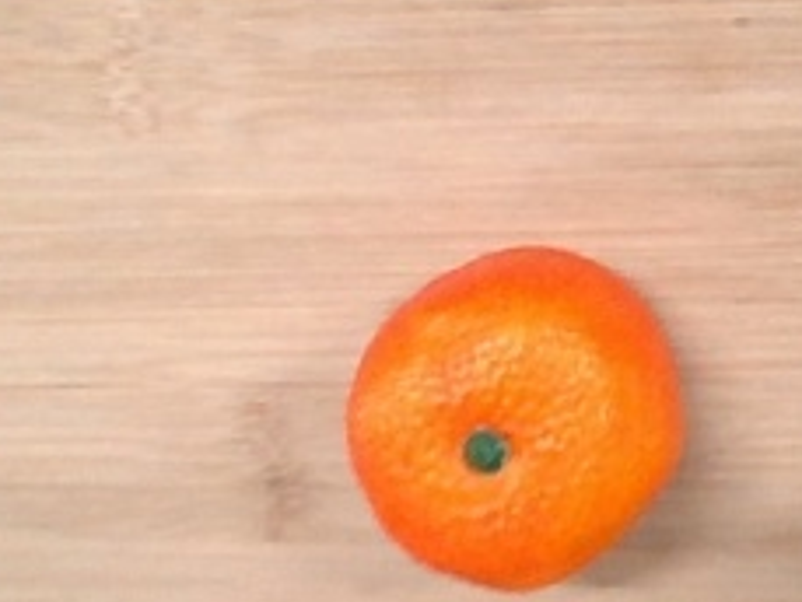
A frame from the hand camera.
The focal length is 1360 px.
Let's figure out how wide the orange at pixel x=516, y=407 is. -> 69 mm
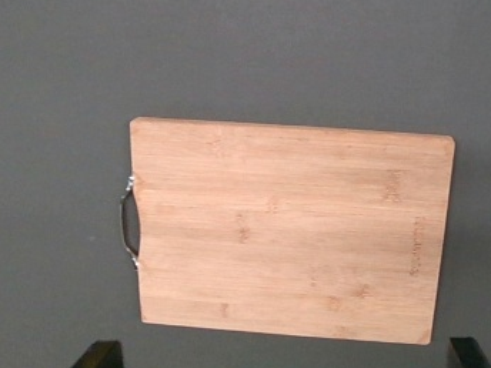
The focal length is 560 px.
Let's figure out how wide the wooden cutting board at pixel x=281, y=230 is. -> 324 mm
